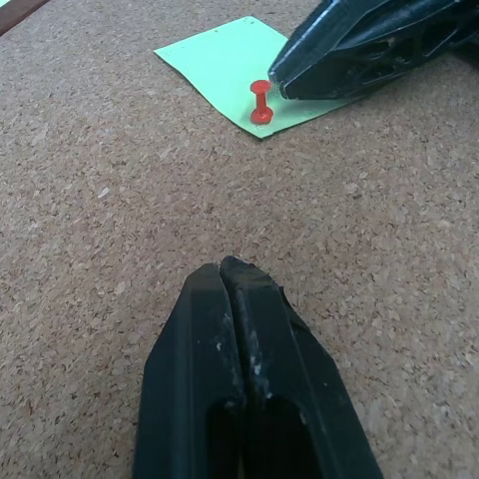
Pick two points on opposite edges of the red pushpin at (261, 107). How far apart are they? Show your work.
Real size ~ 1.5 cm
Endpoints: (261, 80), (261, 124)
Size in pixels = 124 - 80 = 44 px
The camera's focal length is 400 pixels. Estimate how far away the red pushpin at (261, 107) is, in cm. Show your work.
Depth = focal length * real size / size in pixels = 400 * 1.5 / 44 = 13.6 cm
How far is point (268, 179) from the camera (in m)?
0.124
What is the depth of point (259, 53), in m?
0.164
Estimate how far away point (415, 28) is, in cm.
11.7
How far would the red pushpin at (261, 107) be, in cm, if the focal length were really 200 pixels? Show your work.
Depth = focal length * real size / size in pixels = 200 * 1.5 / 44 = 6.8 cm
